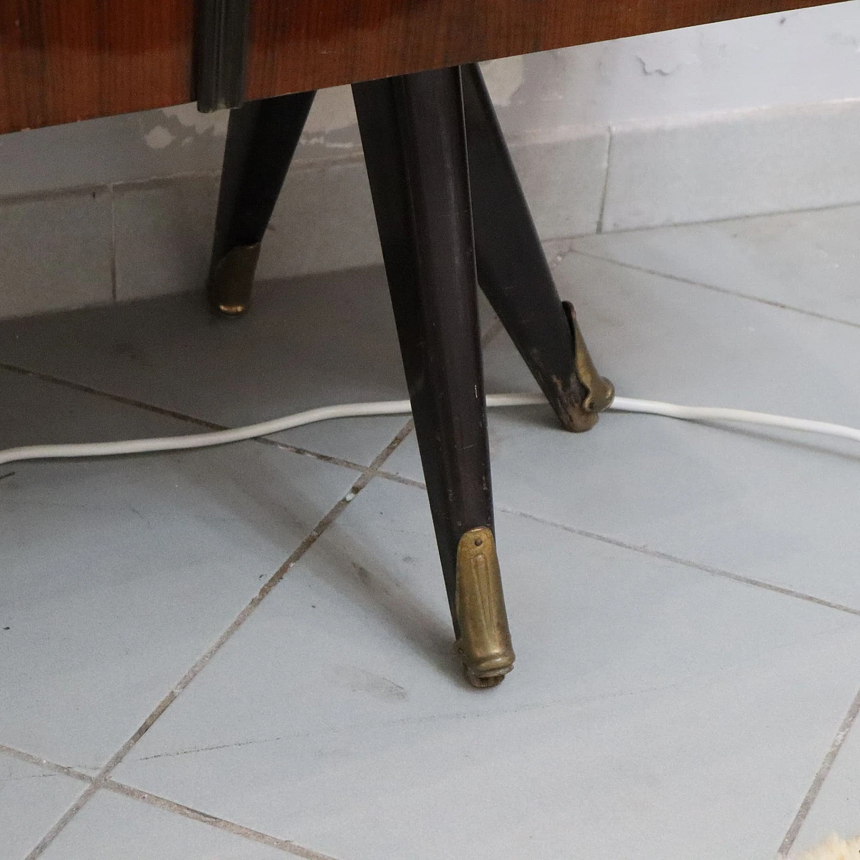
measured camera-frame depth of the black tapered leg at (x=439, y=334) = 0.873 m
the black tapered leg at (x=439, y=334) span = 0.290 m
